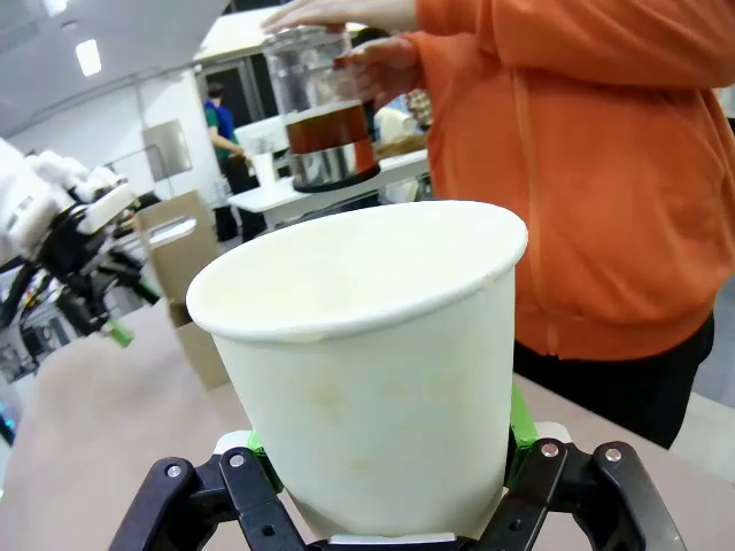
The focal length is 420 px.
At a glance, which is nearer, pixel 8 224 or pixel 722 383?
pixel 8 224

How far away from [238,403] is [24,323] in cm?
192.1

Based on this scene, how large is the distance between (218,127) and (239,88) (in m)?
2.395

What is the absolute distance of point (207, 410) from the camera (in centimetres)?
44.3

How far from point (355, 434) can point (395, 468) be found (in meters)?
0.013

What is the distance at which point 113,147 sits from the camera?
5.085 m

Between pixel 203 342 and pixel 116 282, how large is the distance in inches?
6.36

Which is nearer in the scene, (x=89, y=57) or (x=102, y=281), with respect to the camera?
(x=102, y=281)

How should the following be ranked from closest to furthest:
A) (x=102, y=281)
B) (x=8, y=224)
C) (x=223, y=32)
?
(x=8, y=224)
(x=102, y=281)
(x=223, y=32)

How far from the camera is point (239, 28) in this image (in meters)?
5.309

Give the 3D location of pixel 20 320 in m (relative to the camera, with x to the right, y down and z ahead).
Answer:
(-1.761, 0.179, 1.586)

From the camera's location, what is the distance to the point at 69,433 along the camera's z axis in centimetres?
44.4

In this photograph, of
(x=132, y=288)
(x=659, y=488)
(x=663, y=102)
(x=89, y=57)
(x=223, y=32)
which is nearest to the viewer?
(x=659, y=488)

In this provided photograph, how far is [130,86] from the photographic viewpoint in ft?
16.359

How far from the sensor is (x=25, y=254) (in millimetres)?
366

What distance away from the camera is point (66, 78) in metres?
3.506

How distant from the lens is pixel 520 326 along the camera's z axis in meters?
0.419

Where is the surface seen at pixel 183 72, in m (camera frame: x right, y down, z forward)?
(-2.805, -3.241, 5.361)

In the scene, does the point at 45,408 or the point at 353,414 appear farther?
the point at 45,408

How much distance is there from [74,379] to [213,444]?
0.401m

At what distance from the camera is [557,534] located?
0.218m

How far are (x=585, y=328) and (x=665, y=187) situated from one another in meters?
0.152

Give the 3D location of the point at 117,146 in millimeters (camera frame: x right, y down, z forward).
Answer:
(-3654, -2039, 5120)
